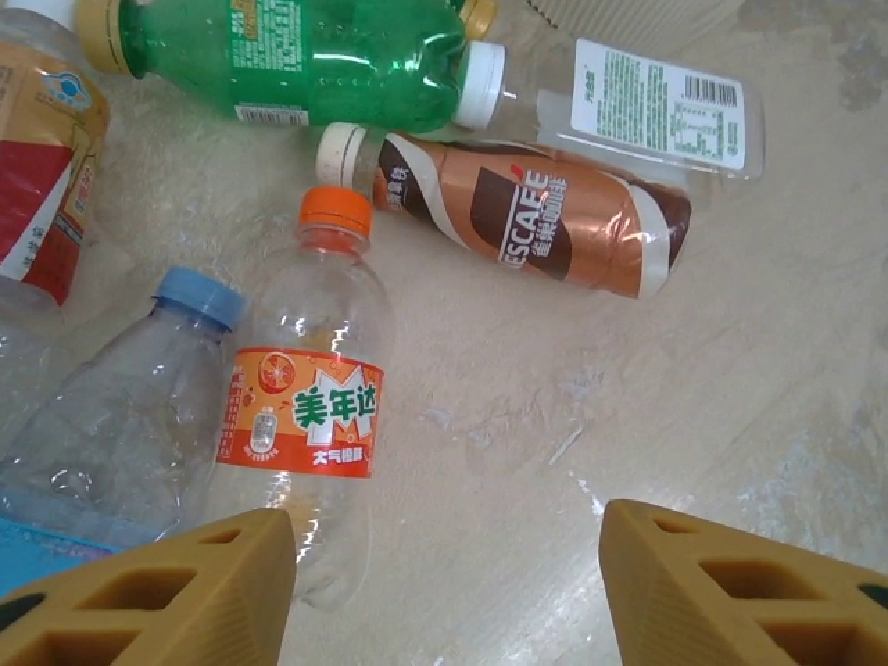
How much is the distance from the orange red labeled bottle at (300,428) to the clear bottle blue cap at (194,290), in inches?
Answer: 3 inches.
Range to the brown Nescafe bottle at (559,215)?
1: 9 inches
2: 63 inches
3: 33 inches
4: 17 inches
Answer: 1
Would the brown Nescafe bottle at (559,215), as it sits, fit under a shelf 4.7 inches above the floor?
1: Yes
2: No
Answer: 1
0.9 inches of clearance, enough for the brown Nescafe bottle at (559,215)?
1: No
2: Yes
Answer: 1
